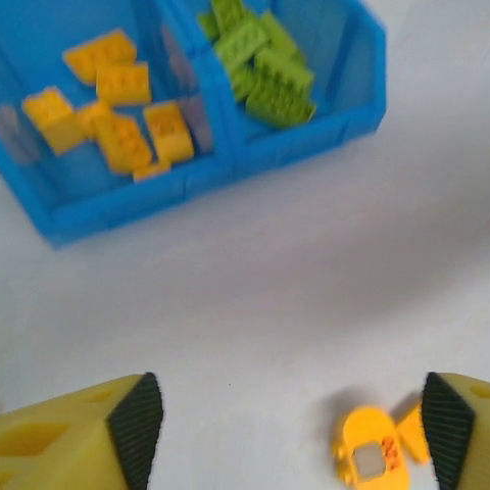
Which direction should the green lego near x=282, y=43 be nudged, right or left, to bring it sideways toward the orange-yellow brick near x=51, y=112 in the picture?
Answer:
left
If the orange-yellow brick near x=51, y=112 were pushed directly away from the green lego near x=282, y=43, would it move to the left or right in the image?
Answer:
left
